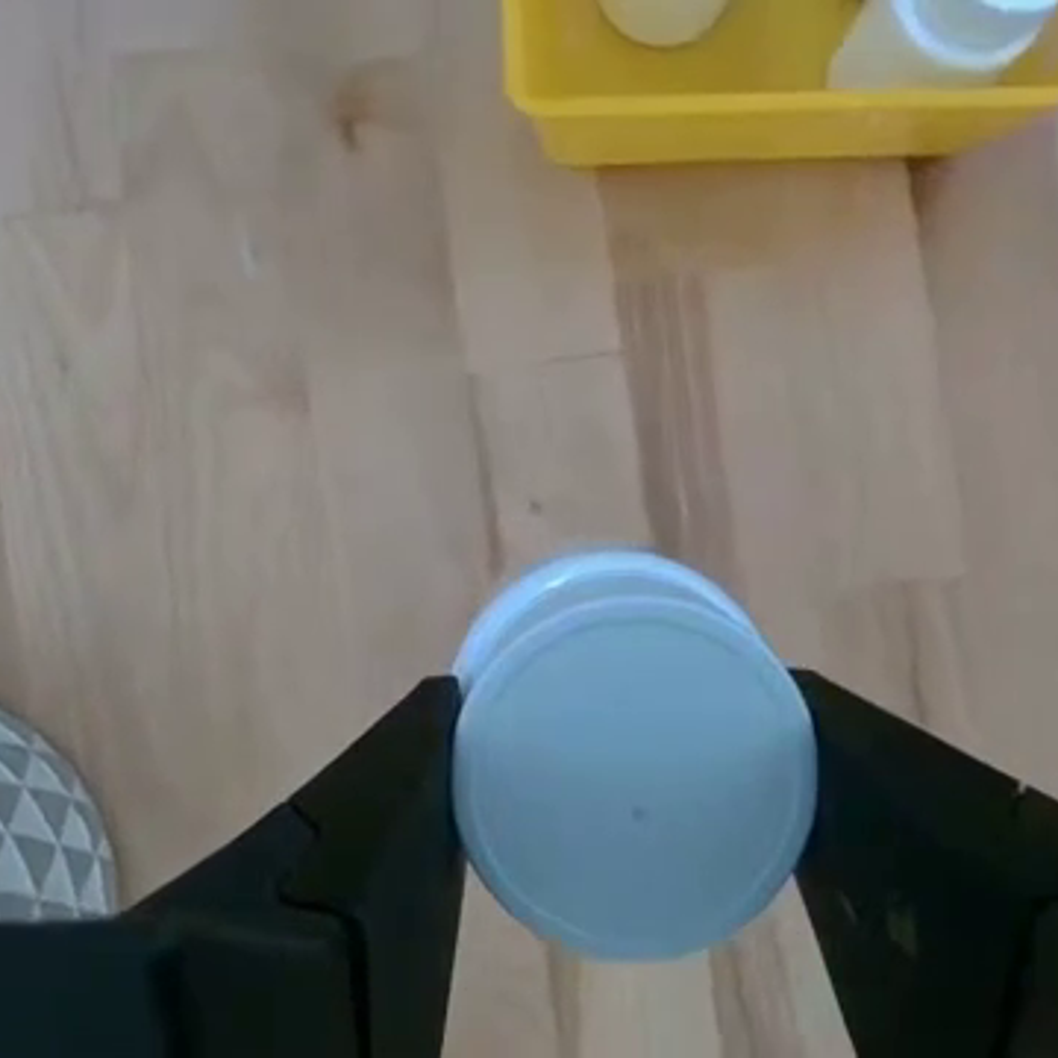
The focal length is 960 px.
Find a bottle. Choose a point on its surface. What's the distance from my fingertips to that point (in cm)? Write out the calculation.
Where the fingertips would meet: pixel (610, 706), depth ≈ 11.0 cm
Bottle: pixel (921, 42), depth ≈ 23.3 cm
Ahead = object depth - fingertip depth = 23.3 - 11.0 = 12.3 cm
Right of the fingertips ≈ 8.8 cm
Down from the fingertips ≈ -14.1 cm
Total distance = √(ahead² + right² + down²) = √(12.3² + 8.8² + (-14.1)²) = 20.7 cm
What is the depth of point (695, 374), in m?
0.283
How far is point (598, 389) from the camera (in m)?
0.281
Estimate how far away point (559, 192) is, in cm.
28.4
